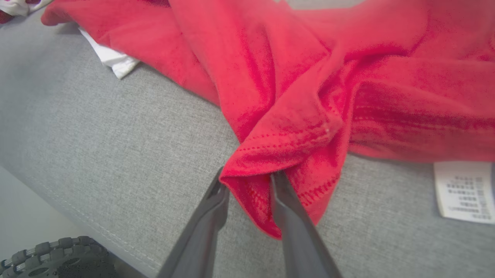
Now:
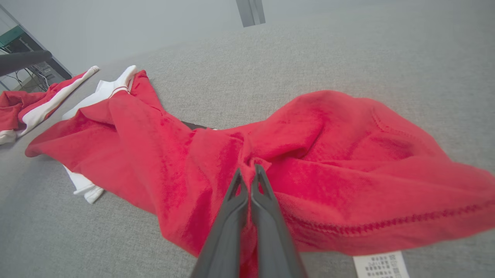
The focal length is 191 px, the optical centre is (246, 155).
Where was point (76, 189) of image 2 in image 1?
[101, 63]
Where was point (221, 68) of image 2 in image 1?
out of view
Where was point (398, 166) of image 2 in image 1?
out of view
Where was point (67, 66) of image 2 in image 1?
out of view
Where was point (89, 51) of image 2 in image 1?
out of view
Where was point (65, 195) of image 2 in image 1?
[86, 69]
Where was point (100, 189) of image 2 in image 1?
[131, 63]
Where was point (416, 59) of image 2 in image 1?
out of view
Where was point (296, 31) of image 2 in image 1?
out of view
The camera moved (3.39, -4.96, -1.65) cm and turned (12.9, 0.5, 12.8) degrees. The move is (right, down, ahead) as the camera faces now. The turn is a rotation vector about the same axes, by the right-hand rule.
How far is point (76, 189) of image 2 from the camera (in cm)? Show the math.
In image 1: (101, 63)
Lens distortion: small
Without the rotation = (101, 63) rotated by (-12.9, -0.5, -12.8) degrees = (96, 142)
Disparity in y = 142 − 189 = -47 px
Pixels from centre = 142 − 155 = -13 px
Depth = (focal length × move down − pixels from centre × move ahead) ÷ disparity = (191 × (-4.96) − (-13) × (-1.65)) ÷ (-47) = (-947.36 − 21.45) ÷ (-47) = -968.81 ÷ (-47) = 20.6 cm
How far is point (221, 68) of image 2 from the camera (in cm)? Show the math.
In image 1: out of view, so can't triangulate
Depth by eye ≈ 25.0 cm
